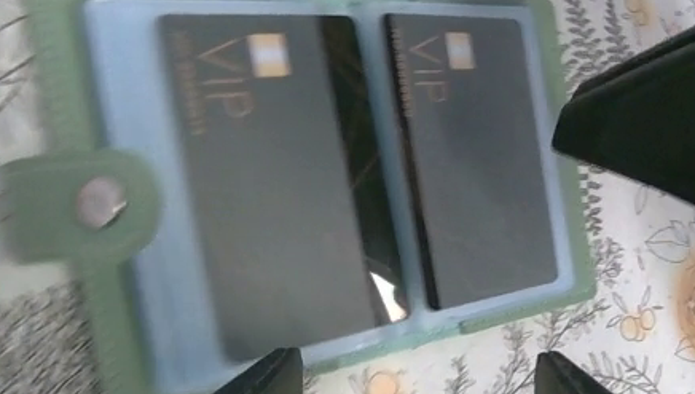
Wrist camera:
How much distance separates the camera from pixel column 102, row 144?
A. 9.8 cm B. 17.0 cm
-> B
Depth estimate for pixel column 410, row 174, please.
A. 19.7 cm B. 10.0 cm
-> A
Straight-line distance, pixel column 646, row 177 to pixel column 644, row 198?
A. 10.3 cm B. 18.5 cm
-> A
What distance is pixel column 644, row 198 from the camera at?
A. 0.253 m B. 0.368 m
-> A
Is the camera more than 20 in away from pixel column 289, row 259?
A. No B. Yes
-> A
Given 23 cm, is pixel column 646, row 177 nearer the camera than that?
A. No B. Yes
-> B
